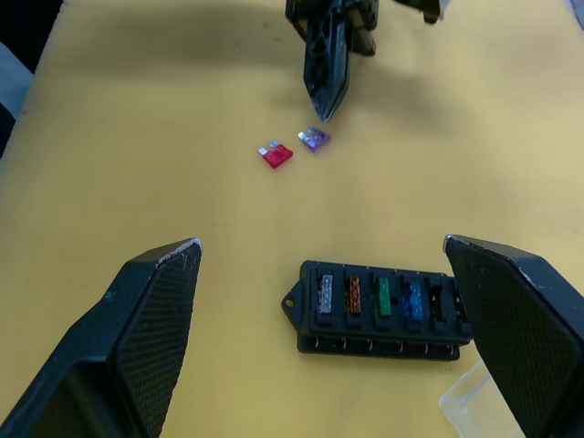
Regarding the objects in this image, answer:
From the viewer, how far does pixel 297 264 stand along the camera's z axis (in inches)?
8.89

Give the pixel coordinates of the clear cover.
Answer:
[474,401]

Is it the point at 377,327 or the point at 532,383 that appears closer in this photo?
the point at 532,383

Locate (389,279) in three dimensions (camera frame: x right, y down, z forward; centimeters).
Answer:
(5.4, 3.4, 19.9)

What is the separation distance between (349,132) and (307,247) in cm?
10.4

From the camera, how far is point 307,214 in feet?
0.794

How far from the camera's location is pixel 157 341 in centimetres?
7.0

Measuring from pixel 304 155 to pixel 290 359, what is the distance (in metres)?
0.139

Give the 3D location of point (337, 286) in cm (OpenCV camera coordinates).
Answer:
(2.5, 3.8, 19.6)

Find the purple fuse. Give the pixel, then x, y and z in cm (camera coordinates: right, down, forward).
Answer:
(316, 139), at (1.9, -5.8, 26.6)

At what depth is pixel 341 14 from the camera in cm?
25.5

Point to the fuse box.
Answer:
[378, 307]

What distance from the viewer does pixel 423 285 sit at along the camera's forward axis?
203 millimetres

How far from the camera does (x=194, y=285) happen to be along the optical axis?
0.327 ft

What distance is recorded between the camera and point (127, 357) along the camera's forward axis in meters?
0.059

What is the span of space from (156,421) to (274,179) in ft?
0.627

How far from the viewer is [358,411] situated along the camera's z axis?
19.4cm

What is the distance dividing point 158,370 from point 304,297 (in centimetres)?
12.8

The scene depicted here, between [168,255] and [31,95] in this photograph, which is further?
[31,95]

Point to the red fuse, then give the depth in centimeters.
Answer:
[276,155], 25.3 centimeters

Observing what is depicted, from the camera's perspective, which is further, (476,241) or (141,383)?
(476,241)
